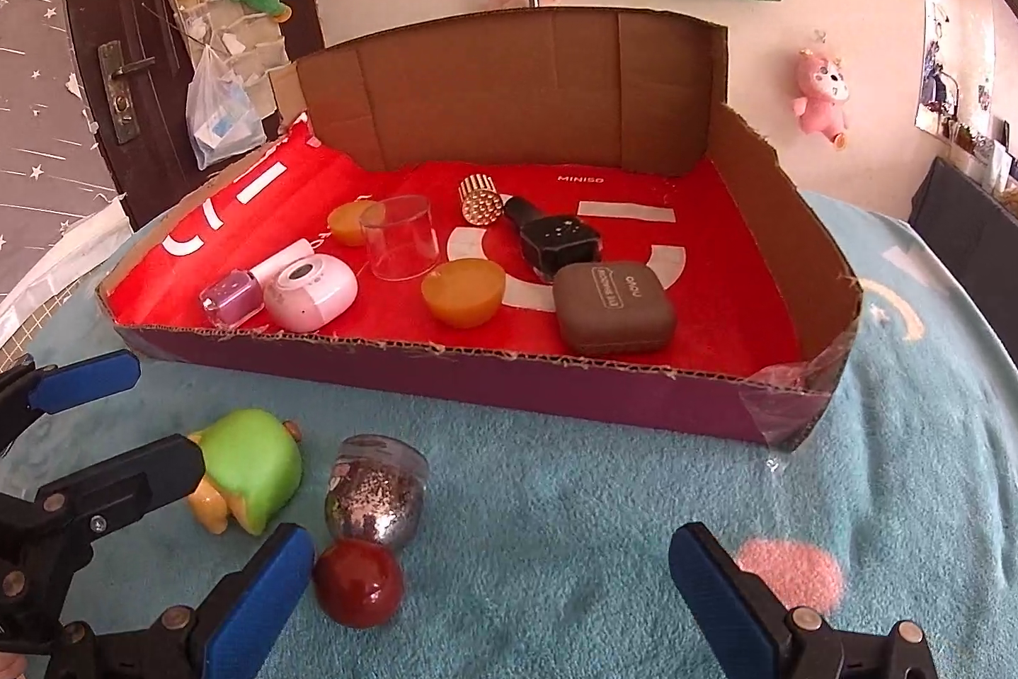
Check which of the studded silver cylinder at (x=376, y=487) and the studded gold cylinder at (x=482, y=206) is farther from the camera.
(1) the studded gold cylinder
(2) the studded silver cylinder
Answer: (1)
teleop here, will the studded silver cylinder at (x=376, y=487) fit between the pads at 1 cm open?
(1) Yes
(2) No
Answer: (2)
